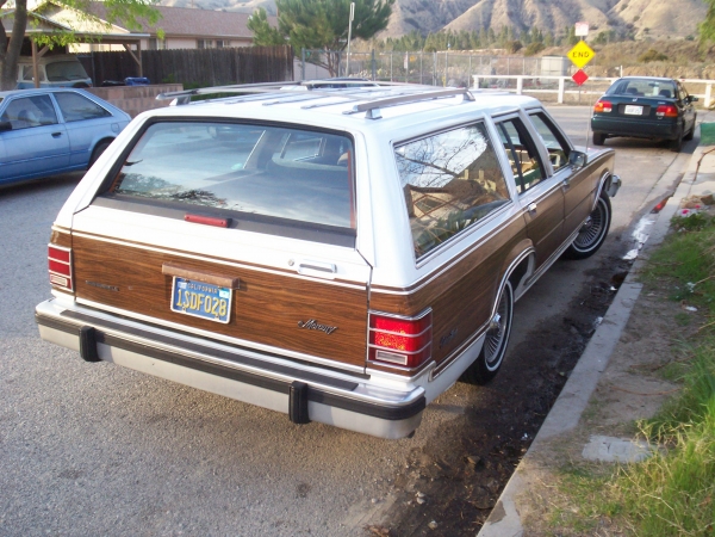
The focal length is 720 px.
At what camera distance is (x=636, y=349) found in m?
4.96

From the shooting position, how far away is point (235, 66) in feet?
99.2

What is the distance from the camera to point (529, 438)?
13.6ft

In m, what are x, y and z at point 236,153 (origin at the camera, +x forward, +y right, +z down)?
(4.15, -0.69, -0.66)

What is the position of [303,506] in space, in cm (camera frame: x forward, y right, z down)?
(346, -26, 114)

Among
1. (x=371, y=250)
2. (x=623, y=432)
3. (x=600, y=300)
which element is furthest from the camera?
(x=600, y=300)

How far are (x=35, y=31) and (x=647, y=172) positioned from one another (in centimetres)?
1627

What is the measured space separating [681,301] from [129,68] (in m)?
28.5

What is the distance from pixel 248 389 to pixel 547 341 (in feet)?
9.45

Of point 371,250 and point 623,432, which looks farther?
point 623,432

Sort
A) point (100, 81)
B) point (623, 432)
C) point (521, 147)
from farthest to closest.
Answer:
point (100, 81) > point (521, 147) > point (623, 432)

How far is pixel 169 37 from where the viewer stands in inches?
1641

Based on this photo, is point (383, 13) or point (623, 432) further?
point (383, 13)

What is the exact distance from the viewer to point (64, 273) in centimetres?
394

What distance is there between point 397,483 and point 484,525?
62 cm

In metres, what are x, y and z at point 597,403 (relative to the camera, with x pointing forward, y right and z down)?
(4.19, 1.39, 0.78)

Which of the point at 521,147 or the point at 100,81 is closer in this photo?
the point at 521,147

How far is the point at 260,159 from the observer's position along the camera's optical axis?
4176mm

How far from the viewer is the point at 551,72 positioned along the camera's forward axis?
115 feet

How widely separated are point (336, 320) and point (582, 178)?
3.83 meters

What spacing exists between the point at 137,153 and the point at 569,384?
290cm

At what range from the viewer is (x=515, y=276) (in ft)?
16.0

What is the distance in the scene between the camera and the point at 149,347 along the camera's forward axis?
3621 millimetres
